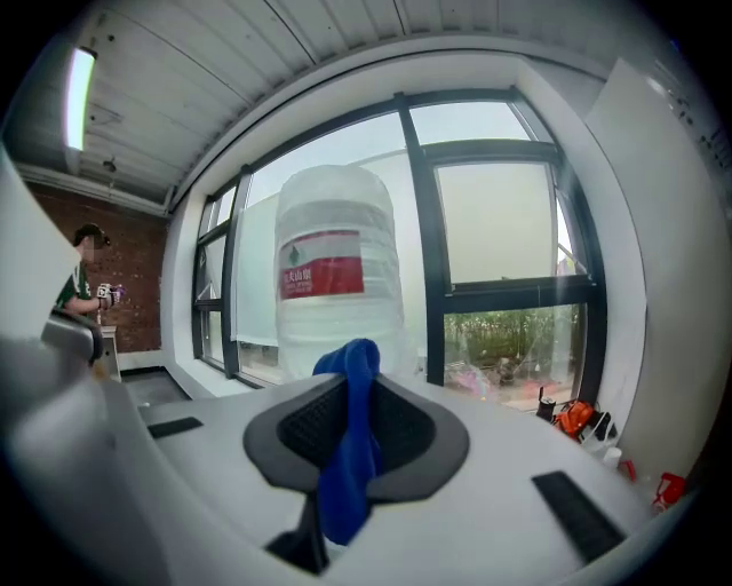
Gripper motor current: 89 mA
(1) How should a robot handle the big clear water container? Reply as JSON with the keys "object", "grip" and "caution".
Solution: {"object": "large clear water jug", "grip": "support it firmly from both sides or from below", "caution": "it may be heavy if filled, so move it slowly and avoid squeezing the plastic hard"}
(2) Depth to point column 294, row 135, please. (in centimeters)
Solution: 123.8
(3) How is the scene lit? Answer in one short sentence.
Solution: Daylight comes in through the large windows, and a tube light is lit on the ceiling.
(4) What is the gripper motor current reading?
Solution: 89 mA
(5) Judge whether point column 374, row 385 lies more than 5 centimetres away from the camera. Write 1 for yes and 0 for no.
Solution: 1
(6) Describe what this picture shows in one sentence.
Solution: A fisheye view from a gripper holding a blue cloth in front of a large clear water jug by a window, with a person in a cap standing off to the left.
